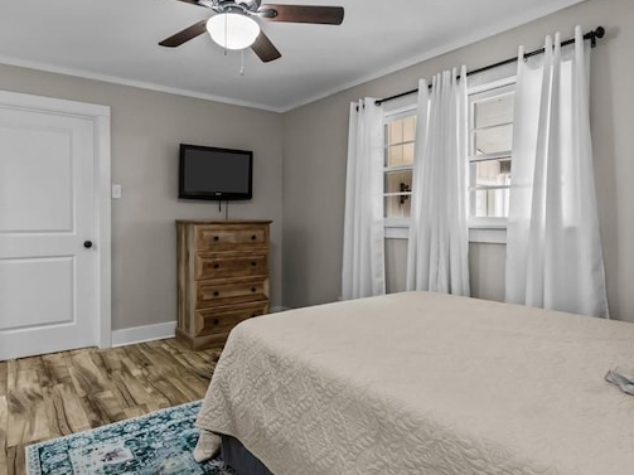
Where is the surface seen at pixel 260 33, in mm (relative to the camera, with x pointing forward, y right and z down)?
(2111, -292, -1042)

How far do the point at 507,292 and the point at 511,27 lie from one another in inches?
64.1

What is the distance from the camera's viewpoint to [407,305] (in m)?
2.27

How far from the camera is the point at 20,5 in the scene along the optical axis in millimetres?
2291

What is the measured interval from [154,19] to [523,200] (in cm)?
248

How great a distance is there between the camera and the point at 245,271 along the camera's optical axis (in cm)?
380

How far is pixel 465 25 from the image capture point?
2693mm

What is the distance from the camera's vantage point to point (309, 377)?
4.46 ft

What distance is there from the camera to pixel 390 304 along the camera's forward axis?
2292 millimetres

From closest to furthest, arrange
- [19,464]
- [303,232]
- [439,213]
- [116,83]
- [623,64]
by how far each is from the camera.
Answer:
[19,464] → [623,64] → [439,213] → [116,83] → [303,232]

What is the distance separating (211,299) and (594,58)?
3111 mm

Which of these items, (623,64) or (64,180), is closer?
(623,64)

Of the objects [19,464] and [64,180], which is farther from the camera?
[64,180]

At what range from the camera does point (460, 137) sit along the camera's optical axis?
2.82 metres

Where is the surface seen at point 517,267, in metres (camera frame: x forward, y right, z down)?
(2.53, 1.17, 0.18)

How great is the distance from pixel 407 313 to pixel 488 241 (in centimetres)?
102

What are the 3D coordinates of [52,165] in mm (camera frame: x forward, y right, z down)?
(3291, -2161, -586)

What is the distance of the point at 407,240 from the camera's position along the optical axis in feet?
10.8

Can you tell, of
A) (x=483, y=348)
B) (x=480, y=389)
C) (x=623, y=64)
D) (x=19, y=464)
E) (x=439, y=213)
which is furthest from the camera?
(x=439, y=213)

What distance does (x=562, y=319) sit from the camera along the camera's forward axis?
199cm

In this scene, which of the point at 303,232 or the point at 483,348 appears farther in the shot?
the point at 303,232

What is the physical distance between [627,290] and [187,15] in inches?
113

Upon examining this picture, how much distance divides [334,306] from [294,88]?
2.49 metres
